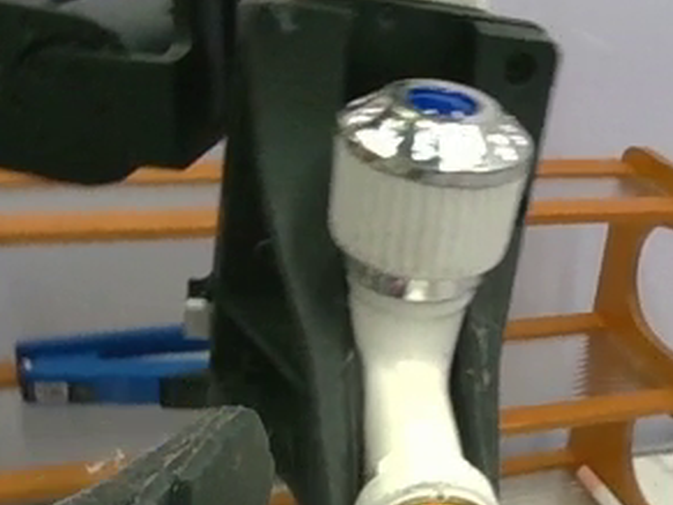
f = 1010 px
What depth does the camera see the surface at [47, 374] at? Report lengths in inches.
25.8 inches

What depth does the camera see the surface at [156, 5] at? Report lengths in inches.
14.0 inches

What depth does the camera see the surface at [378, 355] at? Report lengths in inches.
8.3 inches

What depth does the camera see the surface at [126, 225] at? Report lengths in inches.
22.8 inches

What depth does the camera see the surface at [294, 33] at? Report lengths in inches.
8.9 inches

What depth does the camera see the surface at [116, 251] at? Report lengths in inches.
31.1 inches

